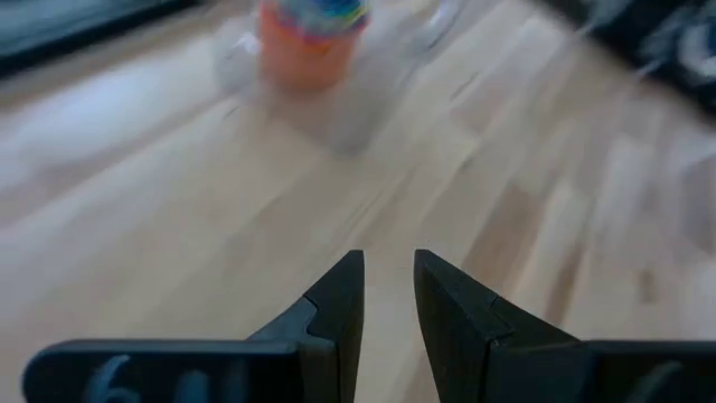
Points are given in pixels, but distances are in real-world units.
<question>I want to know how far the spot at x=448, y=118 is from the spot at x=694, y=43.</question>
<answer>17.3 inches</answer>
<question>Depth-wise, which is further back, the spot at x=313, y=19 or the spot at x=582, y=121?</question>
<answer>the spot at x=582, y=121</answer>
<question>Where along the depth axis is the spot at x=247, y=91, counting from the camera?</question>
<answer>11.7 inches</answer>
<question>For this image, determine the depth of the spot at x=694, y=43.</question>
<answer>20.1 inches</answer>
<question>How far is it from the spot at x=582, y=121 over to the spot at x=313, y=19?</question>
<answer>13.4 inches</answer>
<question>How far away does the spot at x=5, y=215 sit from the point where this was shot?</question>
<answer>7.9 inches</answer>
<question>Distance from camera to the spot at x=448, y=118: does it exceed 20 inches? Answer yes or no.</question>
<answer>no</answer>
